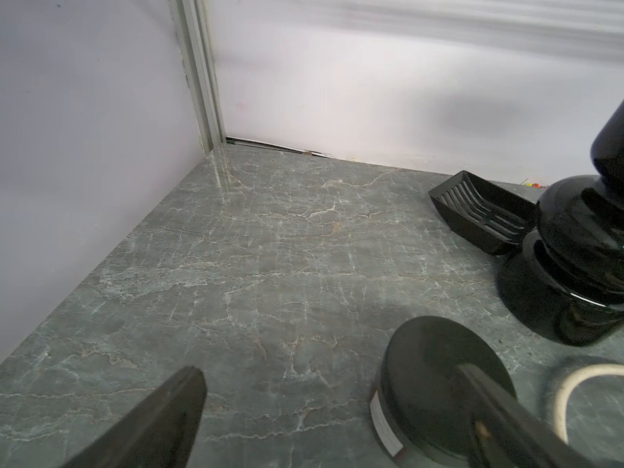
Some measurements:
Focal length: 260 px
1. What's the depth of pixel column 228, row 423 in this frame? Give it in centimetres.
17.6 centimetres
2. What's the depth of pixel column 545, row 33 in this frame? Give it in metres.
0.318 metres
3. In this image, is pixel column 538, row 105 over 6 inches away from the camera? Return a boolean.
true
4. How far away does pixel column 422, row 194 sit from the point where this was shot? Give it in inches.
14.5 inches
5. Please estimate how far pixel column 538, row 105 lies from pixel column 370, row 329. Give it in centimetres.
39.7 centimetres
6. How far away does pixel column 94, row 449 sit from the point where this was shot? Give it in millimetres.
65 millimetres
